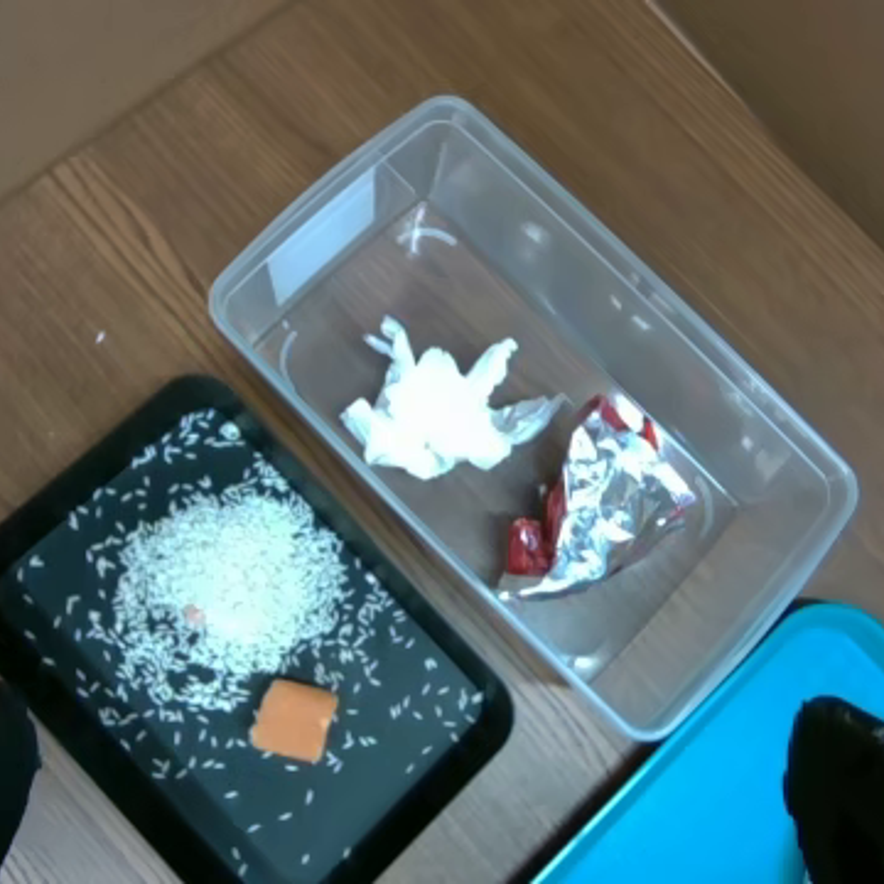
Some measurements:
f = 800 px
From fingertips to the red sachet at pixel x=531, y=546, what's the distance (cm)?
35.6
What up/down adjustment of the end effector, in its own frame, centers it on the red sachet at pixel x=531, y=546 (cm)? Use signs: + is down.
17.4
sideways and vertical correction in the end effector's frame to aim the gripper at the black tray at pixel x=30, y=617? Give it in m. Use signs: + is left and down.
0.215, 0.213
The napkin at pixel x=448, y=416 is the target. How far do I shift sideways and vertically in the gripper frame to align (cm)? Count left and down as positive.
-2.0, 11.5
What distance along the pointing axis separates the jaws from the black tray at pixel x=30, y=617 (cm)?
28.8
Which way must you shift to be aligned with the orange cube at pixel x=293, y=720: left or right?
left
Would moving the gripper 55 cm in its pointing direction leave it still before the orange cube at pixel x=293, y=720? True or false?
false
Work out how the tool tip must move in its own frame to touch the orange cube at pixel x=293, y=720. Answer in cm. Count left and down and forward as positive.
6.4, 25.2, 25.1
